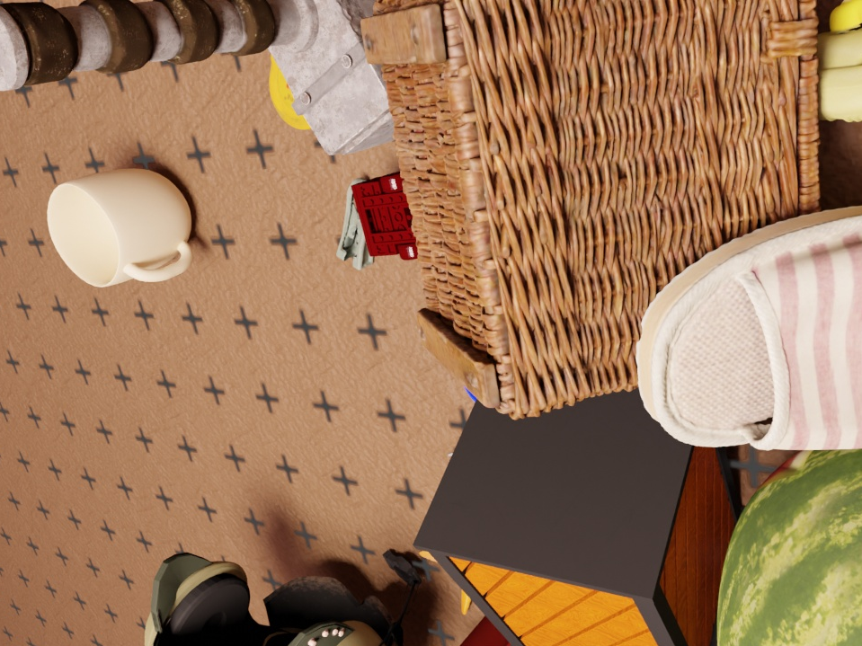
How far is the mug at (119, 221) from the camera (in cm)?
76.8
